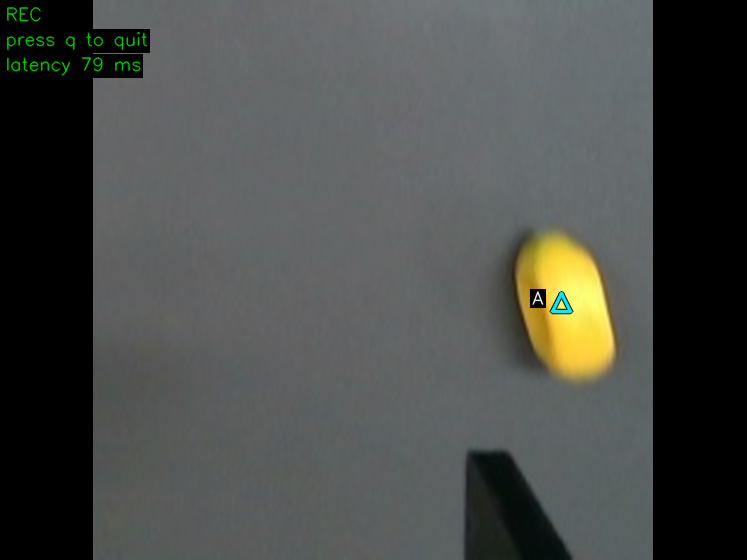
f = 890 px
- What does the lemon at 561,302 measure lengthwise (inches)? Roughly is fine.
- It comes to about 4 in.
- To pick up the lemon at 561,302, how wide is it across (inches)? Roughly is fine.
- Looks like 2 in.
